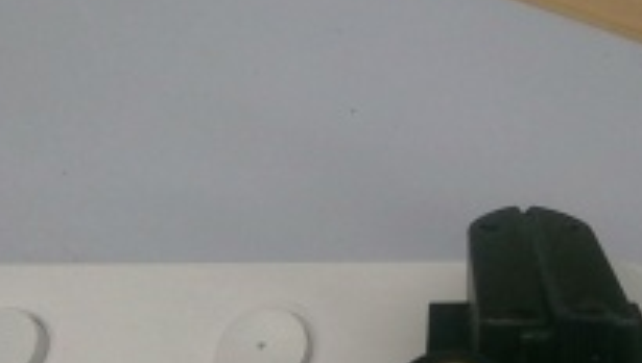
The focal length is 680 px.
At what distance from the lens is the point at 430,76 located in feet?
0.618

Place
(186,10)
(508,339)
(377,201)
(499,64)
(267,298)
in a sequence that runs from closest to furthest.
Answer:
(508,339), (267,298), (377,201), (499,64), (186,10)

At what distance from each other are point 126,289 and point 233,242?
0.043 meters

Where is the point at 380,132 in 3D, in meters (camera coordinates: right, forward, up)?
(0.016, 0.178, 0.013)

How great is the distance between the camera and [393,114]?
18.2 cm

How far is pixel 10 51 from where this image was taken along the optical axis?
0.702ft

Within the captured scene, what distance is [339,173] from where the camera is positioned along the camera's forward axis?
17.2 cm

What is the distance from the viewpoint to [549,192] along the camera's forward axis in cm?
16.1

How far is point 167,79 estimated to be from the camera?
0.200m

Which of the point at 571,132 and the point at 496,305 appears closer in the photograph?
the point at 496,305

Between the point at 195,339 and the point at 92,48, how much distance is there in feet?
0.406

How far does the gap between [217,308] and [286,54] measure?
0.332 ft

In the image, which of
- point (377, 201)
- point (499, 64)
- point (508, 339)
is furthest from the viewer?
point (499, 64)

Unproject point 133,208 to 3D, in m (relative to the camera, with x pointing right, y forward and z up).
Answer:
(-0.043, 0.173, -0.007)

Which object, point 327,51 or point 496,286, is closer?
point 496,286

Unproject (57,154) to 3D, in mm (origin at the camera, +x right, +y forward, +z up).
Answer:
(-65, 187, 6)

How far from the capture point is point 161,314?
0.386 ft

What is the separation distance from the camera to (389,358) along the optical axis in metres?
0.106

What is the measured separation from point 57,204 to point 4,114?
0.122 feet

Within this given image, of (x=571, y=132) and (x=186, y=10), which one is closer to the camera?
(x=571, y=132)

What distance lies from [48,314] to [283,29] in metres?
0.114

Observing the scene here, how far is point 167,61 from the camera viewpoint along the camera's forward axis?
20.4 centimetres

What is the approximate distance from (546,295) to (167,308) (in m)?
0.069
